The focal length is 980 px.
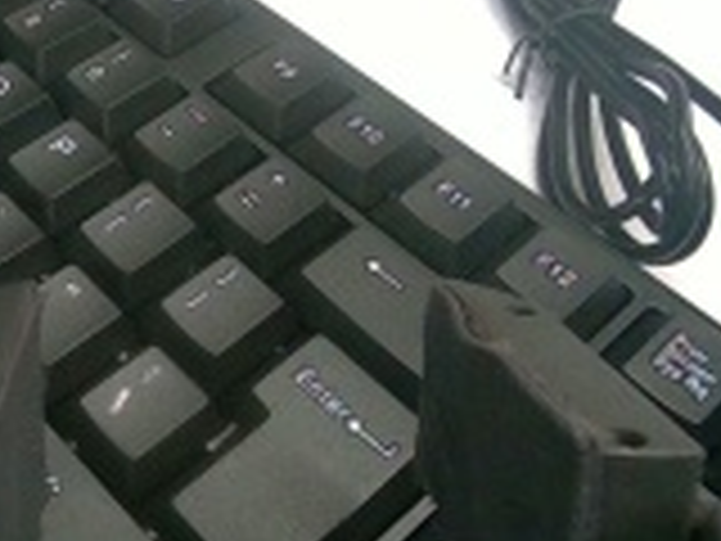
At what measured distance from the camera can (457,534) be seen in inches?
3.75

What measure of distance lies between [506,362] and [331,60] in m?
0.10

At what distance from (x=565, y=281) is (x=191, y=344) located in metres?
0.06

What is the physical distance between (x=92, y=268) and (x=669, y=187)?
9.5 centimetres

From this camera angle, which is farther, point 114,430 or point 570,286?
point 570,286

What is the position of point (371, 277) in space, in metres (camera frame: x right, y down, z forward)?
(0.001, 0.001, 0.148)

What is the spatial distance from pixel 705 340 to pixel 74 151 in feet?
0.32

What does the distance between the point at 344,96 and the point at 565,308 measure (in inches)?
2.07

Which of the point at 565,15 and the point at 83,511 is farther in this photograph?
the point at 565,15

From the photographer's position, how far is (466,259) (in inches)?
6.13

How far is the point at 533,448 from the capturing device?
81 mm

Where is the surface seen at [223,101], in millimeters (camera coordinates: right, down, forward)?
(-24, -30, 172)

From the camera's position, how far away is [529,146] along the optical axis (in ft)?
0.67

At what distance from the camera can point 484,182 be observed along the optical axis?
0.16 meters

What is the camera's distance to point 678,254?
175mm

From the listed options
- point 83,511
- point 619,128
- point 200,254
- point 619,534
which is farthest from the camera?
point 619,128

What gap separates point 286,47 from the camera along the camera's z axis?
0.18 meters

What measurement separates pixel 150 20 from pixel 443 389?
0.11 m

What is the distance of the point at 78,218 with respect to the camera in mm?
150

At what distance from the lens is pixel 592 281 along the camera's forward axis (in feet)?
0.51

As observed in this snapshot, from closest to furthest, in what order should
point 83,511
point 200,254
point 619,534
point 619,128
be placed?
1. point 619,534
2. point 83,511
3. point 200,254
4. point 619,128

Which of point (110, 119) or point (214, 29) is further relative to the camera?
point (214, 29)

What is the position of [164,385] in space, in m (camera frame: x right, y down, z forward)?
(-0.027, 0.016, 0.132)
